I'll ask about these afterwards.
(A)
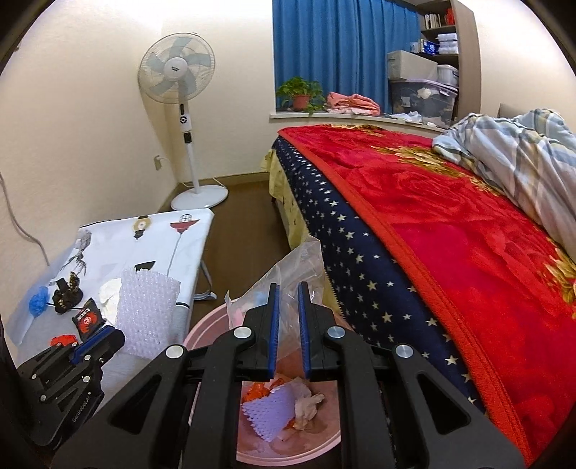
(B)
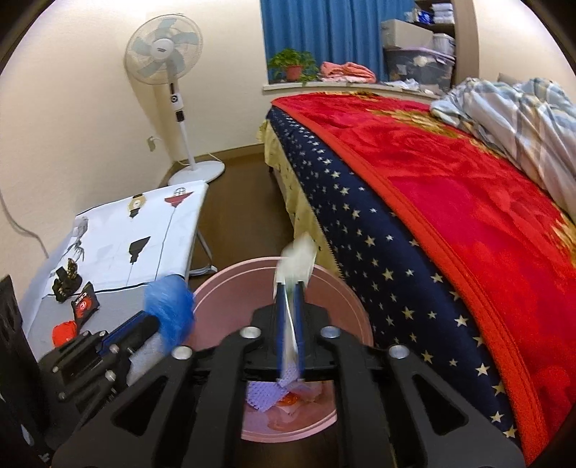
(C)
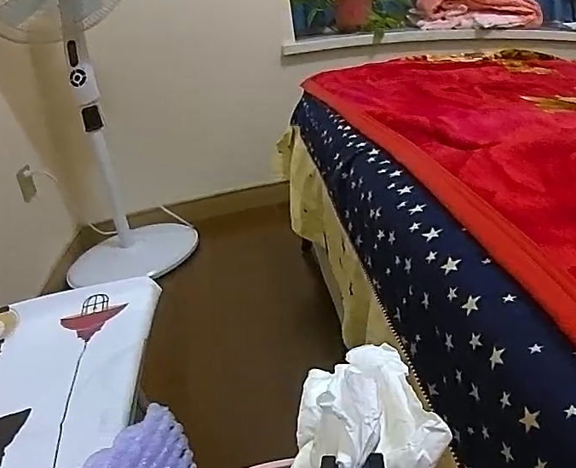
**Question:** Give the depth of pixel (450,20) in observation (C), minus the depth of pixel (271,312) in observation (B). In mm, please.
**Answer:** 1468 millimetres

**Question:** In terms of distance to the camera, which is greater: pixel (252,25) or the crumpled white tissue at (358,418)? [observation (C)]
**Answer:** pixel (252,25)

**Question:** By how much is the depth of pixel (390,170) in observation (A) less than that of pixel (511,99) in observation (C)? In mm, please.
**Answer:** 240 millimetres

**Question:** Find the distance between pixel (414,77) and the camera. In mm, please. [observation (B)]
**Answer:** around 1377 millimetres

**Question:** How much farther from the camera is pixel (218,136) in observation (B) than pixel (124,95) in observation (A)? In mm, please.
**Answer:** 713 millimetres

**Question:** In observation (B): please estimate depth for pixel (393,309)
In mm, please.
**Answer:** around 171 millimetres

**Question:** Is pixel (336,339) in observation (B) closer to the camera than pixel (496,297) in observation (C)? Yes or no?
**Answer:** yes

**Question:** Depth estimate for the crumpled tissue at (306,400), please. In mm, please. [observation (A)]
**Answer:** around 359 millimetres

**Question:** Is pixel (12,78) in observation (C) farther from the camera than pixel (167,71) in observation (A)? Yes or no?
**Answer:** yes

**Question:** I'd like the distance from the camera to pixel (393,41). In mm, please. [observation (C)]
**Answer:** around 1515 millimetres

